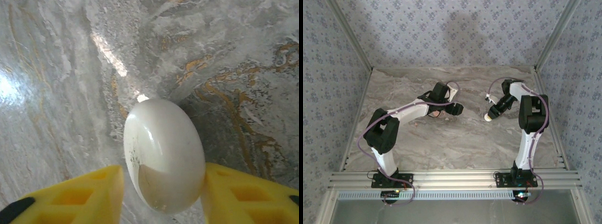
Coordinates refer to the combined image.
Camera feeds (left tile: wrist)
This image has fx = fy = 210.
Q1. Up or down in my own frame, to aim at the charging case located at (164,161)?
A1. Up

